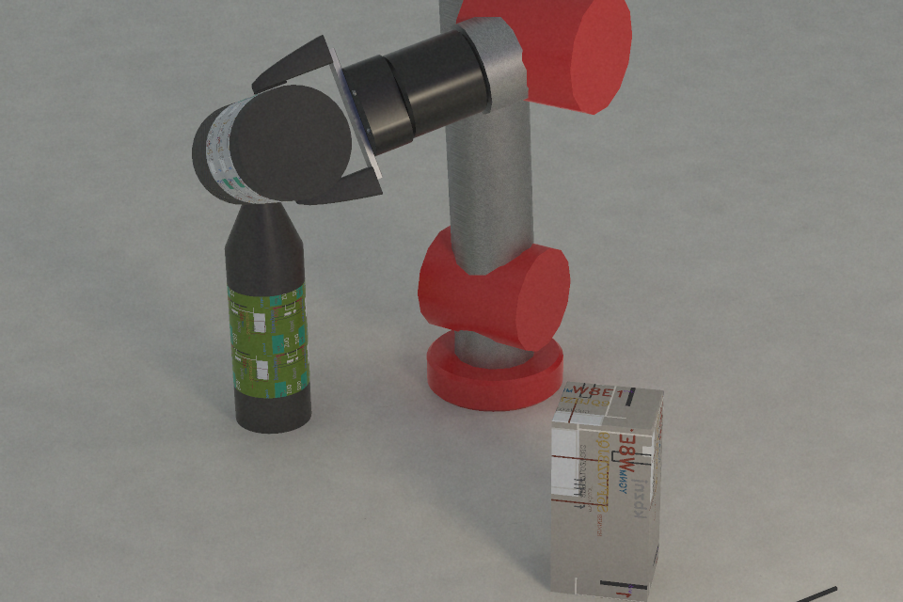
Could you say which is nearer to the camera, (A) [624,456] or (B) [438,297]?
(A) [624,456]

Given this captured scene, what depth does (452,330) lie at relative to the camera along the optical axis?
2.214m

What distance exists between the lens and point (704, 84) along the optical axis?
298.2 centimetres

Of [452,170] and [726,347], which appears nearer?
[452,170]

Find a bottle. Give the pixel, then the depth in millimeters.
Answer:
[268, 320], 2038 millimeters

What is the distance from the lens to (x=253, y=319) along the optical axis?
6.689 feet

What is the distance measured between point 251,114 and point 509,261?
53.5 cm

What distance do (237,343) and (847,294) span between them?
0.715 m

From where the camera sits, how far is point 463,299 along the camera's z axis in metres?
2.099

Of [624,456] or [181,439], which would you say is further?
[181,439]

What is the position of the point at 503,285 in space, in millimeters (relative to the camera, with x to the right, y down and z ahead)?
(51, -15, 2075)

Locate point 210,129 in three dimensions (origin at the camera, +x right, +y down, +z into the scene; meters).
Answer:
(-0.199, -0.142, 1.747)

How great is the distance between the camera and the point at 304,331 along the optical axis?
207.1 cm

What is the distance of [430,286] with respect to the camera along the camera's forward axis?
83.38 inches

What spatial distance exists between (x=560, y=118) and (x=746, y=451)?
0.922 m

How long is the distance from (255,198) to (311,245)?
2.652 ft

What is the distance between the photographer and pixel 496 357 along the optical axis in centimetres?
212.9

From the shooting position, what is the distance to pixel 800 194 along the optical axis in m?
2.619
